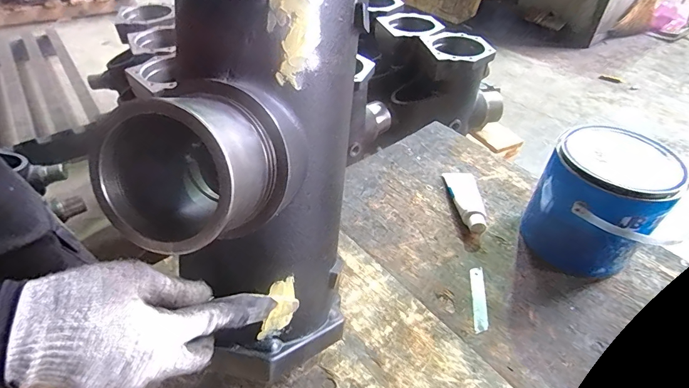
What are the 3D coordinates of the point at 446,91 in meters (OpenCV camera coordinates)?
(0.280, -0.280, 1.059)

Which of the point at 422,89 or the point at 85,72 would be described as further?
the point at 85,72

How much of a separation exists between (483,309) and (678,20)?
2.505 meters

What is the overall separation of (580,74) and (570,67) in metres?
0.084

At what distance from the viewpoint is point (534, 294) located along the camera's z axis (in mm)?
522

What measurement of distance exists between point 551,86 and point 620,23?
26.45 inches

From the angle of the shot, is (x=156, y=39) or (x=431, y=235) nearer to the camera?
(x=431, y=235)

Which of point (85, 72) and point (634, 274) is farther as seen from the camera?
point (85, 72)

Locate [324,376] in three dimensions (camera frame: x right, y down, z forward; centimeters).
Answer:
(-2.4, 21.2, 45.0)

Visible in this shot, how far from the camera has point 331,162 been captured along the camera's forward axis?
0.363 metres

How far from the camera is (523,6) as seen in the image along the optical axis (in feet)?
7.785

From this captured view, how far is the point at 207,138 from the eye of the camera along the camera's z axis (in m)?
0.228

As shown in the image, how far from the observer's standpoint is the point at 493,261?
1.853 ft

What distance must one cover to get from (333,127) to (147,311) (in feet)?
0.681

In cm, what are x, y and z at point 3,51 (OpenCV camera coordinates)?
(-178.2, -74.7, 205.1)

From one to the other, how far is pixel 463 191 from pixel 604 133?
0.216 metres

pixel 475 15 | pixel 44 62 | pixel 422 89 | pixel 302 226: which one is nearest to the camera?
pixel 302 226

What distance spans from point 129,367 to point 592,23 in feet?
8.765

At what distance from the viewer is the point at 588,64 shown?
204.0cm

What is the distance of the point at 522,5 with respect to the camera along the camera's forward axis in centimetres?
238.4

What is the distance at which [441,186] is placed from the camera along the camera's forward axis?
27.00 inches

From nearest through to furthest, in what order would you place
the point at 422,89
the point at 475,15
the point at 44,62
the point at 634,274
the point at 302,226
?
the point at 302,226
the point at 634,274
the point at 422,89
the point at 44,62
the point at 475,15

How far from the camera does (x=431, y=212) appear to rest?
2.101 ft
